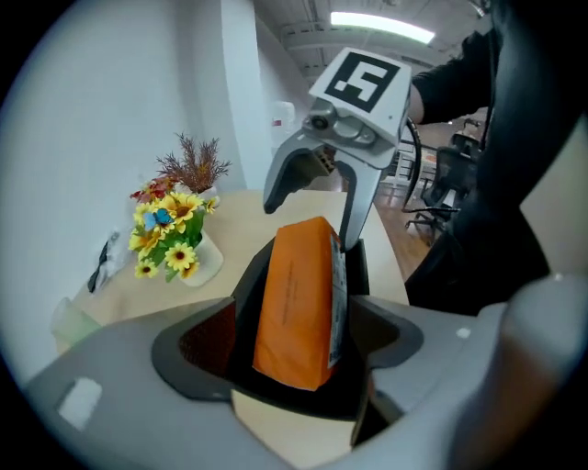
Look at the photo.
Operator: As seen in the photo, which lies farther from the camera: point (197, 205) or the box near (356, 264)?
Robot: Point (197, 205).
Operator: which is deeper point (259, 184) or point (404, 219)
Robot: Point (404, 219).
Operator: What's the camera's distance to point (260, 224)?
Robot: 404 millimeters.
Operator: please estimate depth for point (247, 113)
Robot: 802 millimeters.
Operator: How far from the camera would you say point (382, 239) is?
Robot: 318 millimeters.
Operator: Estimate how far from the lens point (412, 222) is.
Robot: 1505 millimeters.
